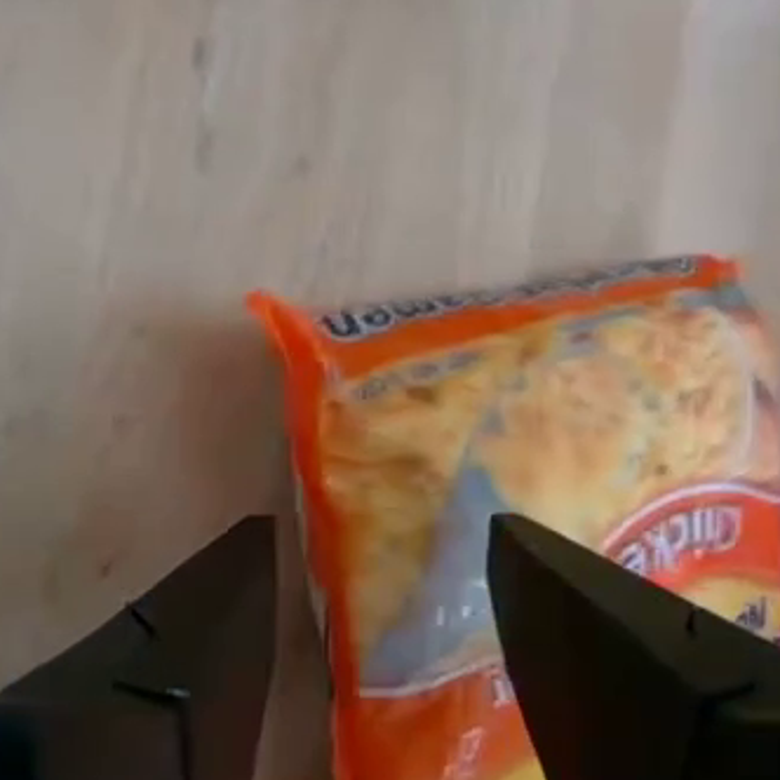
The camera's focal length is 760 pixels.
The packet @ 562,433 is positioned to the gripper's right.
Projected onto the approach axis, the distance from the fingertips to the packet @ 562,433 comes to 1.9 cm.
